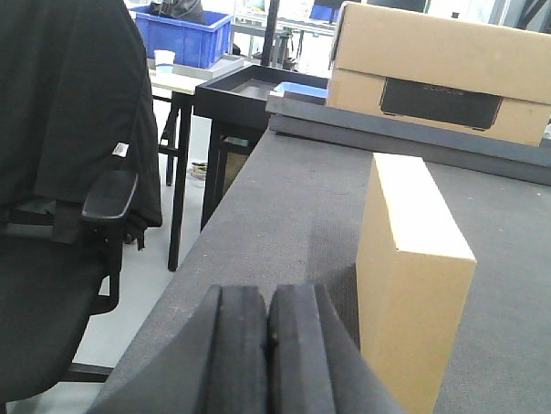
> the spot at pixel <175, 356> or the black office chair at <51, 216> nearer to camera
The spot at pixel <175, 356>, it seems.
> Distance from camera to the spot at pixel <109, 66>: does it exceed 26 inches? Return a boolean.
true
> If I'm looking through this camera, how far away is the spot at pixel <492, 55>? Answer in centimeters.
Looks like 94.1 centimeters.
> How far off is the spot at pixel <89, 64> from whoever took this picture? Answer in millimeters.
Depth: 984 millimeters.
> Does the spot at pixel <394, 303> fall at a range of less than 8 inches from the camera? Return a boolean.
false
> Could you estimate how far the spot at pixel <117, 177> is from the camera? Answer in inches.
Somewhere near 38.2 inches.
